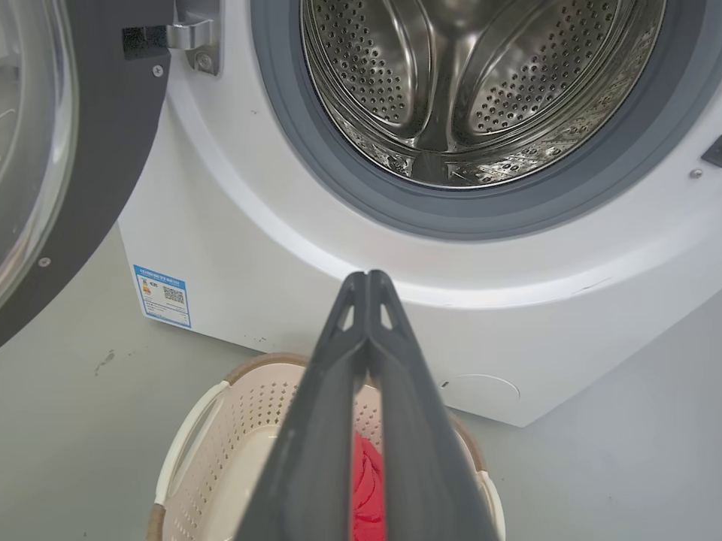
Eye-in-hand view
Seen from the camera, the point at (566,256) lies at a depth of 360 millimetres.
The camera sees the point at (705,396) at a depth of 757 millimetres.
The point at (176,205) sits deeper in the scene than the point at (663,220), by 75 millimetres.
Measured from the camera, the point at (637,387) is 728 millimetres away.
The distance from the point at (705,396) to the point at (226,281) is 994 millimetres.
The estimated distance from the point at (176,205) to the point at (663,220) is 464 millimetres.
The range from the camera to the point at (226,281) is 458 millimetres.
